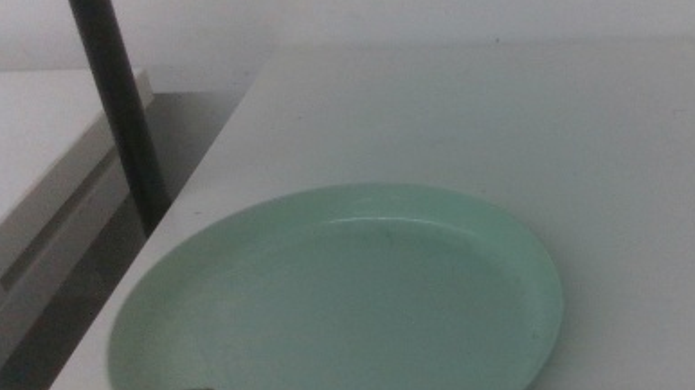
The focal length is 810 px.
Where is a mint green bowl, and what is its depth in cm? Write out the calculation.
Pixel: (339, 329)
Endpoints: (110, 337), (557, 337)
Span in the image = 557 - 110 = 447 px
True span ≈ 18.4 cm
Depth = focal length * true span / span in the image = 810 * 18.4 / 447 = 33.3 cm
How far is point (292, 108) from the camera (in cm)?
56.6
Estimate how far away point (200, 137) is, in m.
0.68
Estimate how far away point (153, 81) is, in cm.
65.1
